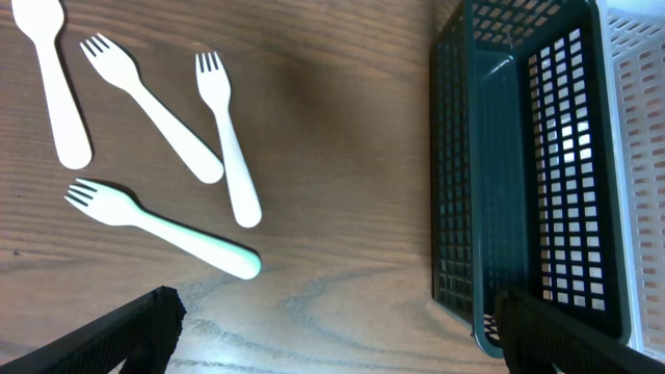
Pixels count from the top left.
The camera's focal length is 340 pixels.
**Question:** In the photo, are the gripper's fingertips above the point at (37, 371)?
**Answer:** Yes

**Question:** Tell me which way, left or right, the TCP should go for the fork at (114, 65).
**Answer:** left

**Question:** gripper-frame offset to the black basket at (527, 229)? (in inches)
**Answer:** right: 7.4, down: 4.3, forward: 8.2

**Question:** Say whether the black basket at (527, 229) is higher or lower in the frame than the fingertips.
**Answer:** Higher

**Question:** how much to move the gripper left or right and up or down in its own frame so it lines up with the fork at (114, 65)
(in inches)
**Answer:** left: 7.1, up: 1.6

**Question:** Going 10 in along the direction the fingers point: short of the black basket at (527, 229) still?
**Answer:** No

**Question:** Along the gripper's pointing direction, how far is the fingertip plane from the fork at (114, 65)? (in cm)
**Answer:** 21.8

